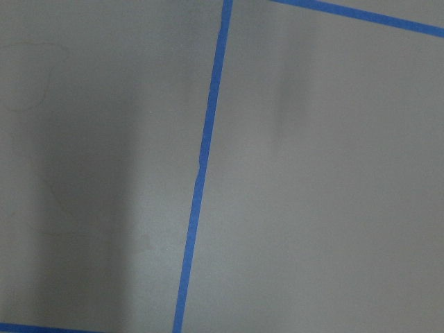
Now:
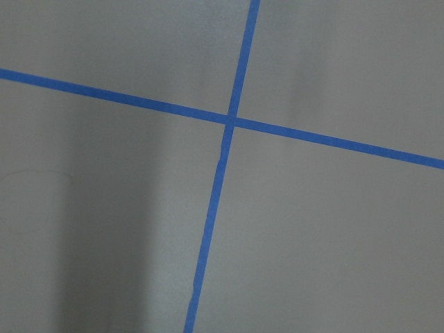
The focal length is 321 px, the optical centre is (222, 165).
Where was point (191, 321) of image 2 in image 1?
[198, 199]
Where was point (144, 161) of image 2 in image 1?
[143, 32]
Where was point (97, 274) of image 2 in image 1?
[100, 152]
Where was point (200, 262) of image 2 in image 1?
[205, 138]
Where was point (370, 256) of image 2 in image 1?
[375, 128]
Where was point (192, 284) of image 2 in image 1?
[198, 161]
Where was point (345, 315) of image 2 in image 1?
[352, 189]
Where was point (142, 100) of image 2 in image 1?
out of view
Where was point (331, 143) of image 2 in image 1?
[333, 11]
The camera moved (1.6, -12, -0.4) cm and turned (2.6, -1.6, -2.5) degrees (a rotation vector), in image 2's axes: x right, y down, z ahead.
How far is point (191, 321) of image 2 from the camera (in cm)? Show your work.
Same point in image 1: (198, 199)
Lens distortion: small
With the camera's turn undone = (198, 199) rotated by (-2.6, 1.6, 2.5) degrees = (205, 213)
Shift in y = 213 - 321 = -108 px
Pixels from centre = 213 - 165 = 48 px
Depth = (focal length × move down - pixels from centre × move ahead) / shift = (321 × (-12) - 48 × (-0.4)) / (-108) = (-3852 - (-19.2)) / (-108) = -3832.8 / (-108) = 35.5 cm
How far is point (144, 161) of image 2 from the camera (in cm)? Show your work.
Same point in image 1: (143, 32)
Lens distortion: small
With the camera's turn undone = (143, 32) rotated by (-2.6, 1.6, 2.5) degrees = (159, 46)
Shift in y = 46 - 161 = -115 px
Pixels from centre = 46 - 165 = -119 px
Depth = (focal length × move down - pixels from centre × move ahead) / shift = (321 × (-12) - (-119) × (-0.4)) / (-115) = (-3852 - 47.6) / (-115) = -3899.6 / (-115) = 33.9 cm
